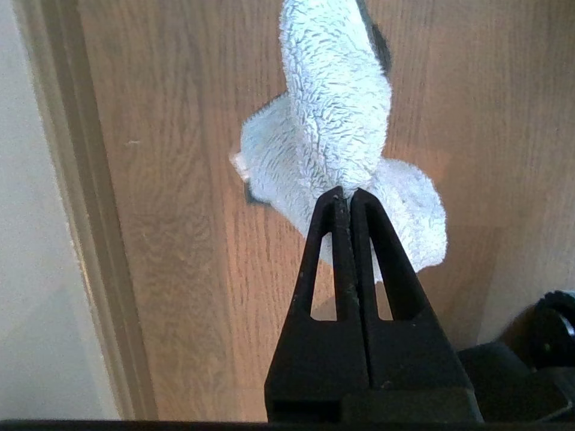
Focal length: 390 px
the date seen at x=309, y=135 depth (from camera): Date not visible
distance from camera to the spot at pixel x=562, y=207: 0.46 meters
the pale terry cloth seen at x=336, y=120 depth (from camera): 0.12 meters
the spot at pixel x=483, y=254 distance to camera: 0.50 meters
